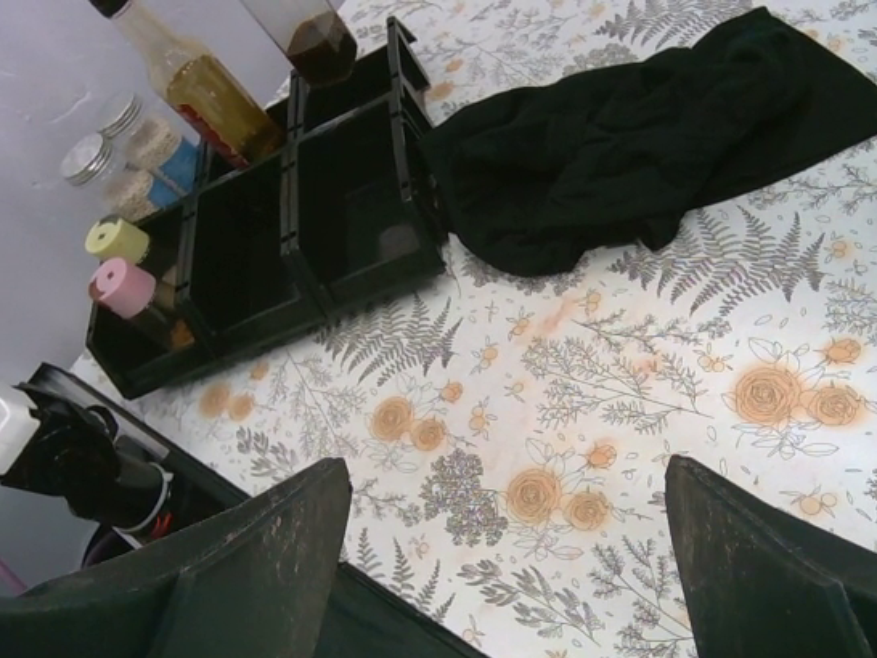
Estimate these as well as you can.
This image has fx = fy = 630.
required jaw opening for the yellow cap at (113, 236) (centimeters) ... 3.9
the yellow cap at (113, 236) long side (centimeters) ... 5.6
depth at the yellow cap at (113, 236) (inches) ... 23.6
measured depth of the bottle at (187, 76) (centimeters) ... 58.0
